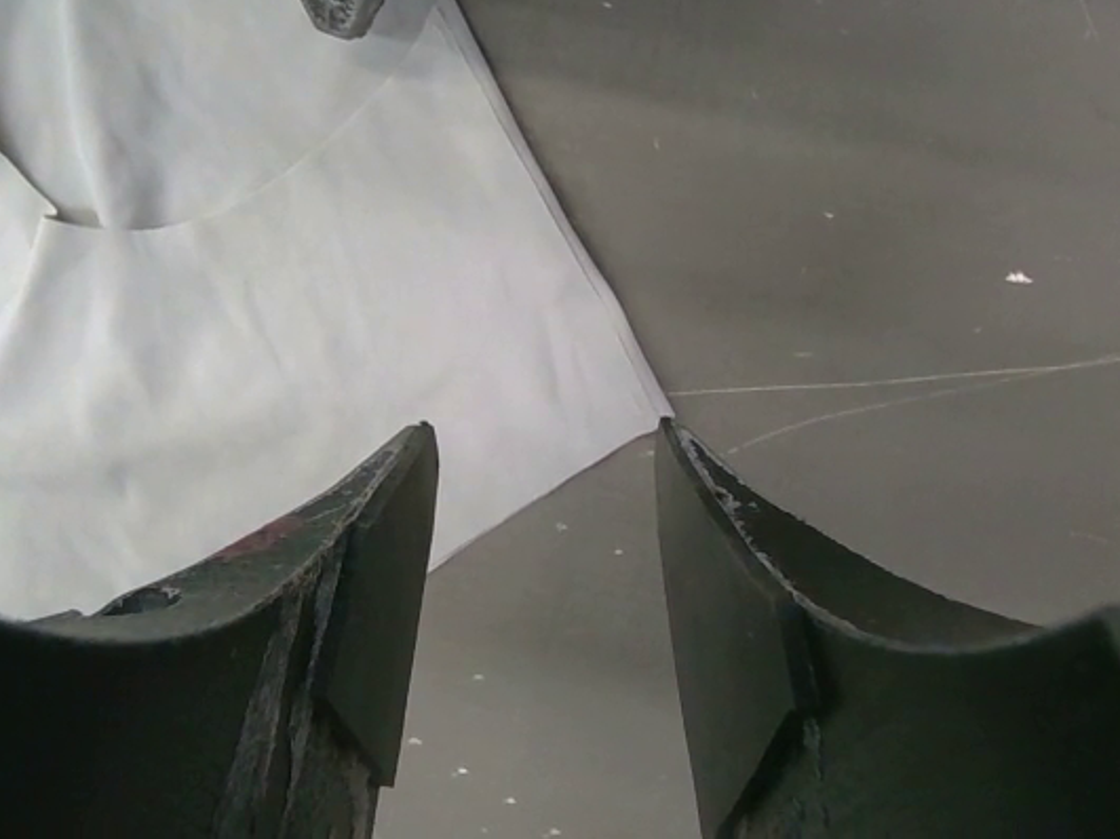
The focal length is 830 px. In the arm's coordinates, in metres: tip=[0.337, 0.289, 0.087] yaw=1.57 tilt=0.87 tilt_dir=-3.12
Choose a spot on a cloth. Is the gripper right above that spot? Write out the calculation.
Cloth: at (216, 243)
Spot straight below the gripper: (552, 414)
Error right in the image ≈ -0.092 m
Error up in the image ≈ 0.045 m
Image right, in the arm's axes = (cos(yaw), sin(yaw)) = (cos(1.57), sin(1.57)) = (0.001, 1.000)
Image up, in the arm's axes = (-sin(yaw), cos(yaw)) = (-1.000, 0.001)
Move = error right * image right + error up * image up = -0.092 * (0.001, 1.000) + 0.045 * (-1.000, 0.001) = (-0.045, -0.092) m
New position = tip + move = (0.337, 0.289) + (-0.045, -0.092) = (0.292, 0.197) m
Distance to move = sqrt((-0.045)^2 + (-0.092)^2) = 0.102 m
Lined up (within 0.02 m)? 0.102 >= 0.02, so no
